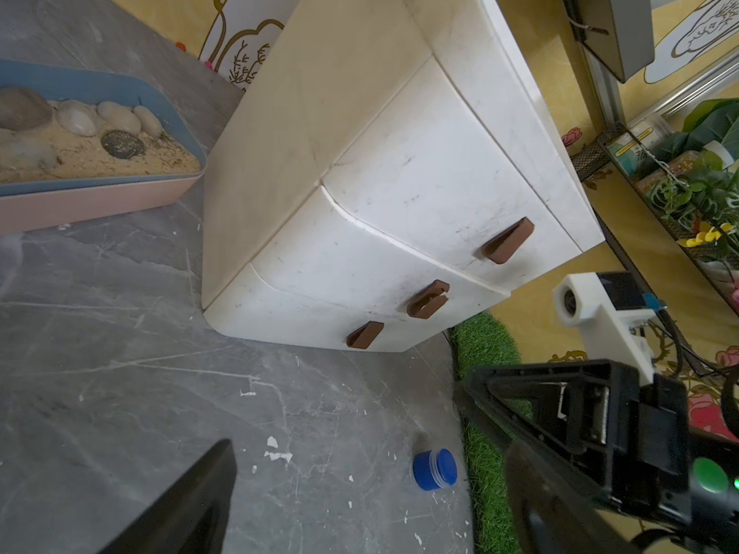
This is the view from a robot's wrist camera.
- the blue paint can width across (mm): 45
